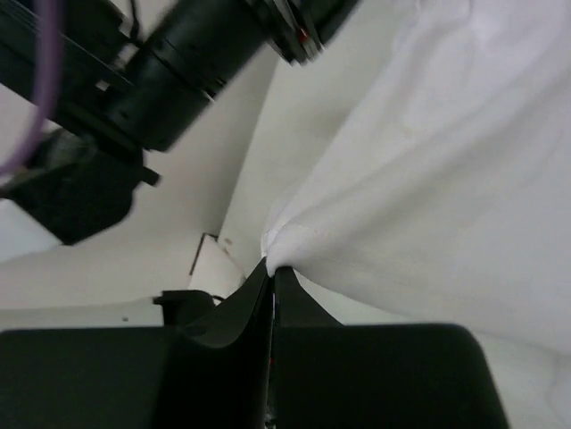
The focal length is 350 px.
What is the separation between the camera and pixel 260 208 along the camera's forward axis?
573 mm

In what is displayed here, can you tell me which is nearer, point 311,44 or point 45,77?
point 45,77

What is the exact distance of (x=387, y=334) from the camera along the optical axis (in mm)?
33

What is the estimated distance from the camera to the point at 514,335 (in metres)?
0.234

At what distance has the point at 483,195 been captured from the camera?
248mm

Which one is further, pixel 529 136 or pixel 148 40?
pixel 529 136

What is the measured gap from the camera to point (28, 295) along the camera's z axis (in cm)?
58.2

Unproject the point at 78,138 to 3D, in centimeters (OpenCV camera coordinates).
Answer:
(-13.3, -5.0, 22.2)

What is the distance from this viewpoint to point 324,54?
0.521m

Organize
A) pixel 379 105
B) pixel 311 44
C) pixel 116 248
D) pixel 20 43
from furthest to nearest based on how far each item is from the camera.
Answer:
1. pixel 116 248
2. pixel 379 105
3. pixel 311 44
4. pixel 20 43

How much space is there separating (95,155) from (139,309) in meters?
0.209

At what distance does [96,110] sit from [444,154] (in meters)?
0.231

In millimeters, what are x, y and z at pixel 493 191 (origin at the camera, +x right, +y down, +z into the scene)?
(146, -18, 246)

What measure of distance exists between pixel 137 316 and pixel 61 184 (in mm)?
189

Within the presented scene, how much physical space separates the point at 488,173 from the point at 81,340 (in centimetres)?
27.1

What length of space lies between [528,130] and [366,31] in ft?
0.931

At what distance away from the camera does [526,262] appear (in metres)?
0.227

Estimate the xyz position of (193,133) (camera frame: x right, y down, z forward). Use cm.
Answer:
(-17.6, -15.7, 65.5)

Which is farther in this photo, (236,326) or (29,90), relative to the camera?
(29,90)

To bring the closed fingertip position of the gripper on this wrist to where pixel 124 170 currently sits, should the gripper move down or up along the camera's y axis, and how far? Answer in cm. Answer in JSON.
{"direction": "up", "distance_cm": 5.0}

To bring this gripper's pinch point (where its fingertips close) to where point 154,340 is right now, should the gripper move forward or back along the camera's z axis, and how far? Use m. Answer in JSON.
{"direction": "back", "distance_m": 0.116}

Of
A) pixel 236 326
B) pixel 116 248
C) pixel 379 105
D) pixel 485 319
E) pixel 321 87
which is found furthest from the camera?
pixel 116 248

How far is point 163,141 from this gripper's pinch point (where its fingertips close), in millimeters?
135

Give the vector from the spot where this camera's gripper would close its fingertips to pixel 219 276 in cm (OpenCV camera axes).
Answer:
(-11.8, 8.7, 48.7)

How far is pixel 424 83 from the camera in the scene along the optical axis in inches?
11.31

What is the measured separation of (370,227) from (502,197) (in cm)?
9.3

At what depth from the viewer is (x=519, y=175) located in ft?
0.793
